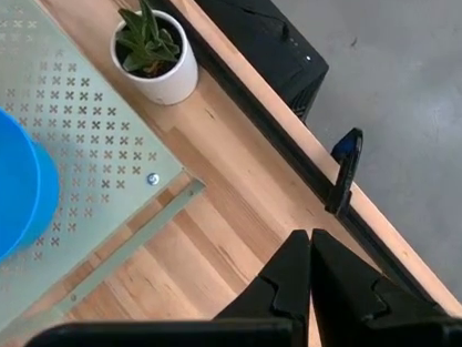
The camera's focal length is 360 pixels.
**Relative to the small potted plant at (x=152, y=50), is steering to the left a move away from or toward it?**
toward

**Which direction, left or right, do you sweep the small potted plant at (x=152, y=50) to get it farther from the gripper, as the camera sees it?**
left

